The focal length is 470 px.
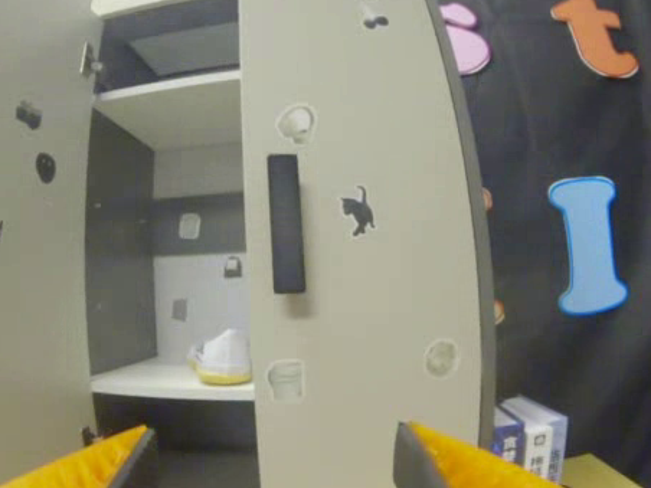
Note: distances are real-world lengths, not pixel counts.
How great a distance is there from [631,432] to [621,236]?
508mm

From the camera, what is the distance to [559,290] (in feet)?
2.82

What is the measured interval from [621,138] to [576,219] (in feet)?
0.80

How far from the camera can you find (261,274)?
42.3 cm

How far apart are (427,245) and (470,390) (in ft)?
0.63

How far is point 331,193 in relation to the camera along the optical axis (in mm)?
460

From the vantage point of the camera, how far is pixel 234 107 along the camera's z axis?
703mm

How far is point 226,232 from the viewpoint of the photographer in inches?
33.04

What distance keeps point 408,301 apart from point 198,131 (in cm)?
54.1

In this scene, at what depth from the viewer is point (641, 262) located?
82.4 cm

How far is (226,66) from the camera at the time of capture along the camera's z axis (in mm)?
849

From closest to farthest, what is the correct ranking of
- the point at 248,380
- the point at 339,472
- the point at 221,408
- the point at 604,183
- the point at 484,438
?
the point at 339,472 < the point at 484,438 < the point at 248,380 < the point at 221,408 < the point at 604,183

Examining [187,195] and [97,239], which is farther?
[187,195]

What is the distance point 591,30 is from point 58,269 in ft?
4.00

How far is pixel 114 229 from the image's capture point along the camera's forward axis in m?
0.67

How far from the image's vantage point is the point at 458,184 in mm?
510

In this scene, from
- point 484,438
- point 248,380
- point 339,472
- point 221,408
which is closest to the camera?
point 339,472

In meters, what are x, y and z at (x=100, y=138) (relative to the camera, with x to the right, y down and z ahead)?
(-0.339, -0.183, 0.625)

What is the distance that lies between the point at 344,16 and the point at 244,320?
0.60 meters

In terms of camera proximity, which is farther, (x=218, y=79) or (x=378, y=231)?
(x=218, y=79)

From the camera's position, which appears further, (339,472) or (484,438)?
(484,438)

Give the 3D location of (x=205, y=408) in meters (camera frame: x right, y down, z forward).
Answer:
(-0.206, 0.330, 0.747)

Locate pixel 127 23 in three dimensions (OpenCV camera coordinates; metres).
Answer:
(-0.319, -0.420, 0.637)
